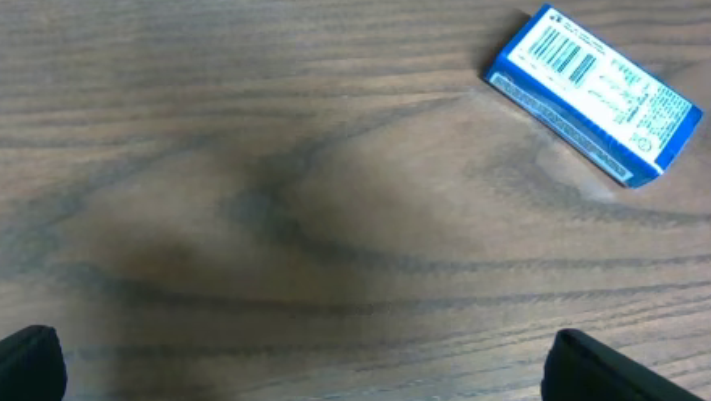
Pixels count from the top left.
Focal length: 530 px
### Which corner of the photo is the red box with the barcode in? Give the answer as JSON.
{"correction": "the box is blue and white, not red", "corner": "top right"}

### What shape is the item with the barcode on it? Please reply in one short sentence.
It is a small rectangular box, longer than it is wide.

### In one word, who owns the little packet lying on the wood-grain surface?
Unknown

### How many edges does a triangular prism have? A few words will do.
It has nine edges

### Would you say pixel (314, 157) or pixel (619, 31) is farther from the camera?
pixel (619, 31)

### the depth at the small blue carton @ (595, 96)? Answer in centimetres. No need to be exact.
21

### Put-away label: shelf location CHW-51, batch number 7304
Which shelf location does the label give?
Shelf location CHW-51

